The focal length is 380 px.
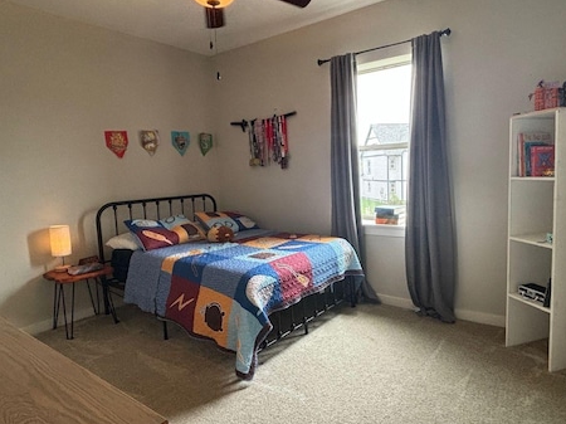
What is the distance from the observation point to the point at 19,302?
10.9ft

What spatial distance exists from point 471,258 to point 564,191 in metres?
1.00

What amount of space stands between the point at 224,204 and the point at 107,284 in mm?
1622

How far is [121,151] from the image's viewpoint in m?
3.86

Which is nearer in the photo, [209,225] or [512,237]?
[512,237]

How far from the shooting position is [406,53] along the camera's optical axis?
3026 mm

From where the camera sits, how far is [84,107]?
362cm

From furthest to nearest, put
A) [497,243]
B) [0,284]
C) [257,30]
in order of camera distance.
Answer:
[257,30]
[0,284]
[497,243]

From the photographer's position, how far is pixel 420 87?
9.46 ft

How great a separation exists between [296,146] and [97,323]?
8.08 feet

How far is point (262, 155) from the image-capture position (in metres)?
4.17

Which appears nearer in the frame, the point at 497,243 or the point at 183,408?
the point at 183,408

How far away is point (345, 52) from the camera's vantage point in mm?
3409

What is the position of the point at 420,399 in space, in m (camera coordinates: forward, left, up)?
(1.99, -0.76, -1.03)

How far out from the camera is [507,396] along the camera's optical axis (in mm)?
1927

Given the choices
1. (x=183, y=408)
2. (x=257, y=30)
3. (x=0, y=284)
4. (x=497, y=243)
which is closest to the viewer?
(x=183, y=408)

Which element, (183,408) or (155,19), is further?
(155,19)

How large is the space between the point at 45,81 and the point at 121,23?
843 mm

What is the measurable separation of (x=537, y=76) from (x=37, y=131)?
3.91 meters

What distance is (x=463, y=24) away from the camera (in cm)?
273

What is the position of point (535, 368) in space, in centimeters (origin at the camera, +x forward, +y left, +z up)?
(216, -156, -96)

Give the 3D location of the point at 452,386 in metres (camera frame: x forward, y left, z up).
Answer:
(2.08, -0.98, -1.01)

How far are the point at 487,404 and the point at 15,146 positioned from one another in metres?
3.83
